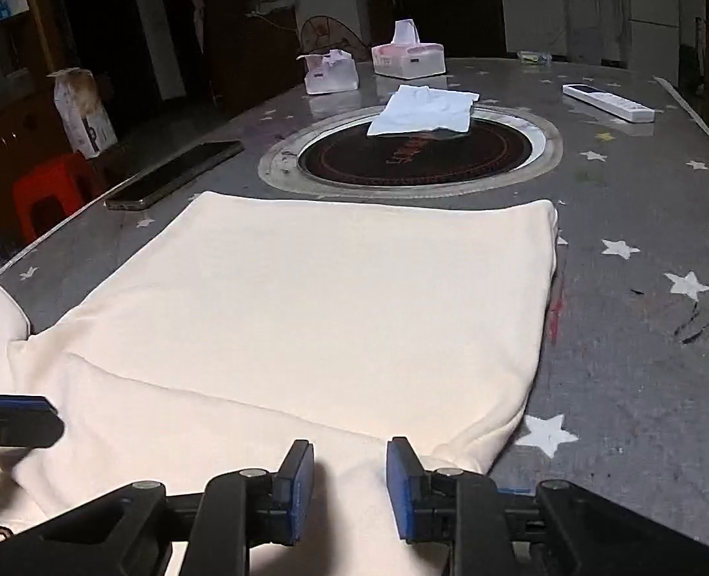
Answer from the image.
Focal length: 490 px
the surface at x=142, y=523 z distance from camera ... 6.8 cm.
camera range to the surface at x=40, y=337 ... 24.8 cm.
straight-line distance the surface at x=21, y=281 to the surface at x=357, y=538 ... 39.9 cm.
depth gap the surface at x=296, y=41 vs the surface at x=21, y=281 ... 347.9 cm.
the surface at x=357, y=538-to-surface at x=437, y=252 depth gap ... 14.6 cm.
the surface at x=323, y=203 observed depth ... 35.5 cm.
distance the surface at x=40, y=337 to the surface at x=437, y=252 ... 24.2 cm.
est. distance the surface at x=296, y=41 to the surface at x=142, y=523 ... 439.9 cm.
